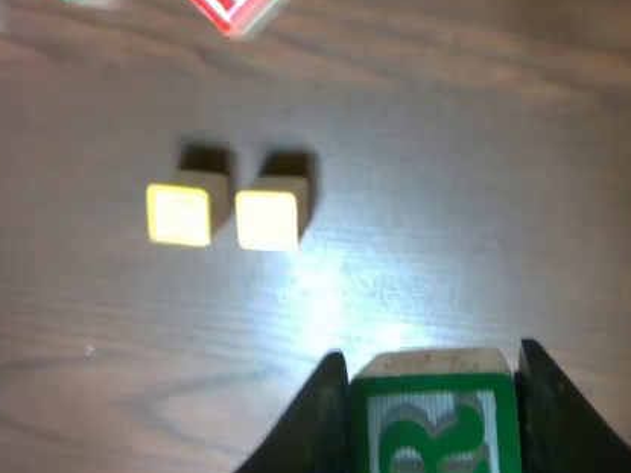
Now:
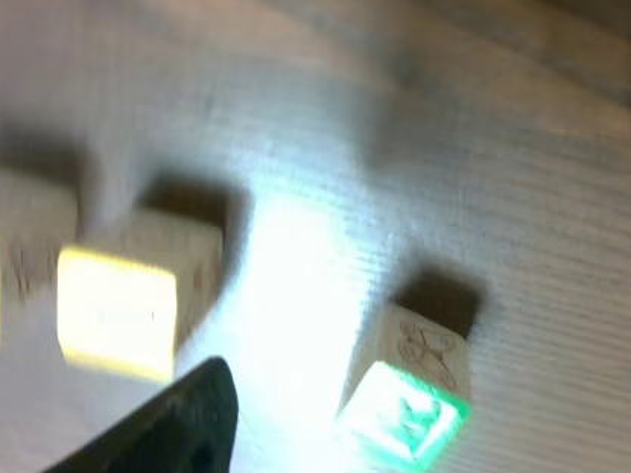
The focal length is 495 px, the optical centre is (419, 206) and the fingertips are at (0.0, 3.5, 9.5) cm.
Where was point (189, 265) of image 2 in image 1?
[297, 191]
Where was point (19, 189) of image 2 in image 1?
[200, 176]
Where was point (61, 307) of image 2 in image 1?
[239, 224]
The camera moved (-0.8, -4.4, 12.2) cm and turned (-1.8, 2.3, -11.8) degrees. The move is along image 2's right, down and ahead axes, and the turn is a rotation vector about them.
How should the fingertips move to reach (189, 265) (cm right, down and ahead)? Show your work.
Match in image 1: (297, 191)
Lens distortion: small
Corrected for the turn = (297, 191) rotated by (1.8, -2.3, 11.8) degrees = (283, 148)
Shift in y = 148 − 265 = -117 px
Pixels from centre = 148 − 206 = -58 px
Depth = (focal length × move down − pixels from centre × move ahead) ÷ shift = (495 × (-4.4) − (-58) × 12.2) ÷ (-117) = (-2178 − (-707.6)) ÷ (-117) = -1470.4 ÷ (-117) = 12.6 cm
Right of the camera = (x − centre x) × depth ÷ focal length = (189 − 419) × 12.6 ÷ 495 = -5.9 cm
Down from the camera = (y − centre y) × depth ÷ focal length = (265 − 206) × 12.6 ÷ 495 = 1.5 cm
From the fingertips = (right, down, depth) − fingertips = (-5.9, 1.5, 12.6) − (0.0, 3.5, 9.5) = (-5.9, -2.0, 3.1) cm
Would closing now pinch that exact spot? no
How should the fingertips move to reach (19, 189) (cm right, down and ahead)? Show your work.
Match in image 1: (200, 176)
Lens distortion: small
Corrected for the turn = (200, 176) rotated by (1.8, -2.3, 11.8) degrees = (188, 112)
Shift in x = 188 − 19 = 169 px
Pixels from centre = 188 − 419 = -231 px
Depth = (focal length × move right − pixels from centre × move ahead) ÷ shift = (495 × (-0.8) − (-231) × 12.2) ÷ 169 = (-396 − (-2818.2)) ÷ 169 = 2422.2 ÷ 169 = 14.3 cm
Right of the camera = (x − centre x) × depth ÷ focal length = (19 − 419) × 14.3 ÷ 495 = -11.6 cm
Down from the camera = (y − centre y) × depth ÷ focal length = (189 − 206) × 14.3 ÷ 495 = -0.5 cm
From the fingertips = (right, down, depth) − fingertips = (-11.6, -0.5, 14.3) − (0.0, 3.5, 9.5) = (-11.6, -4.0, 4.8) cm
Would closing now pinch that exact spot? no
